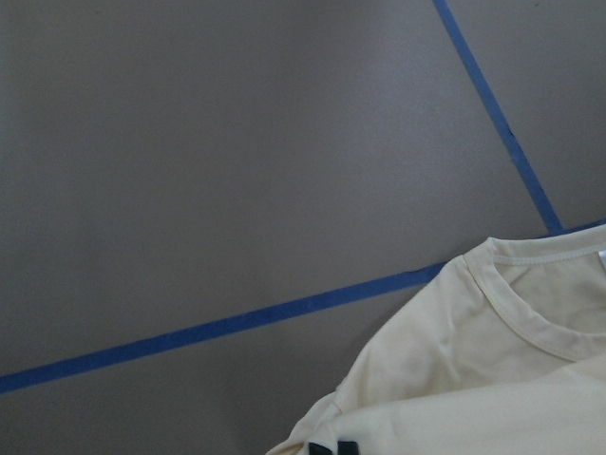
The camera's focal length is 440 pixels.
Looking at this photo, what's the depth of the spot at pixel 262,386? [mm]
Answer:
approx. 263 mm
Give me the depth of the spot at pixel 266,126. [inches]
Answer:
approx. 13.0 in
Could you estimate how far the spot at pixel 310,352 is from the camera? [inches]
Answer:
approx. 10.6 in
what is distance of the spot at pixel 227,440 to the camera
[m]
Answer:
approx. 0.253 m
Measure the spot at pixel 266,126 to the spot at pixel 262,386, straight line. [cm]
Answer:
approx. 18.2 cm
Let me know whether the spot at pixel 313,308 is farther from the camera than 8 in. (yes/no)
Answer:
yes
